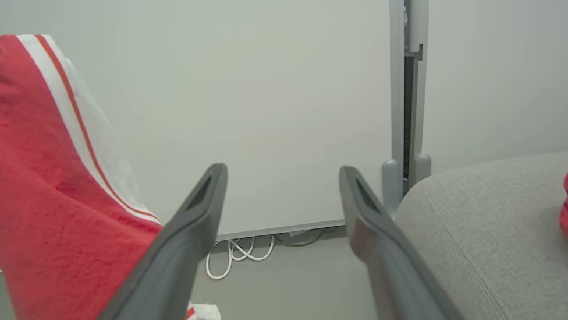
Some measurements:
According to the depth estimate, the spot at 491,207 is 325 mm from the camera.
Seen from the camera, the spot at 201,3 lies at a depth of 562 mm.
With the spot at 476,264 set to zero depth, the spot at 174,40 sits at 313 mm.
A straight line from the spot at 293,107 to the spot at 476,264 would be 465 mm long.
